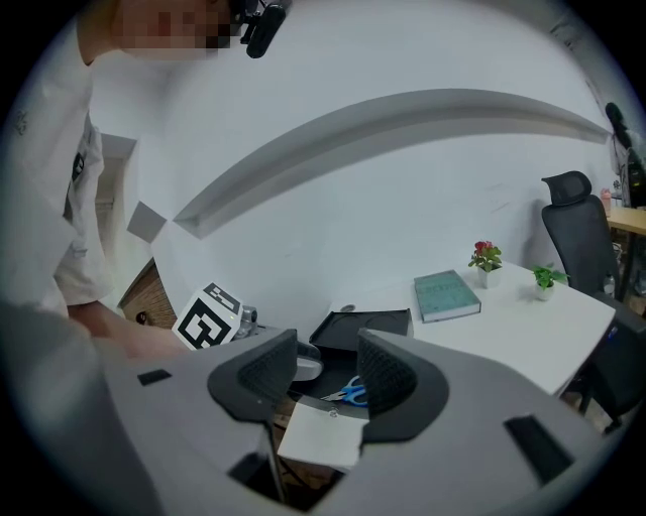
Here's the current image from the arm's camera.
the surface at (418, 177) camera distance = 52.5 cm.
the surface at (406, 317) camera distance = 32.9 cm.
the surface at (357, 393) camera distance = 23.2 cm.
